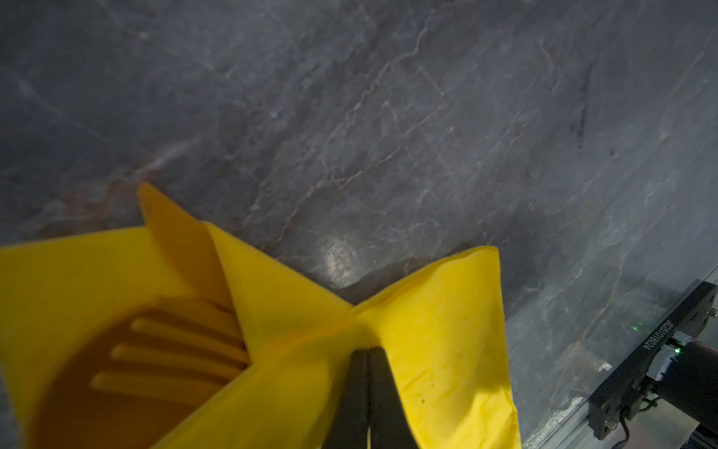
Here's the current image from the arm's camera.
The range from the camera to the orange utensils at (174, 360) is 69 mm.
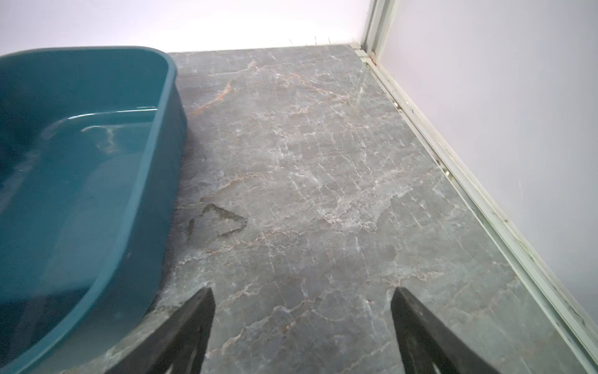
The range from the camera to the point at (54, 227) is 167 mm.
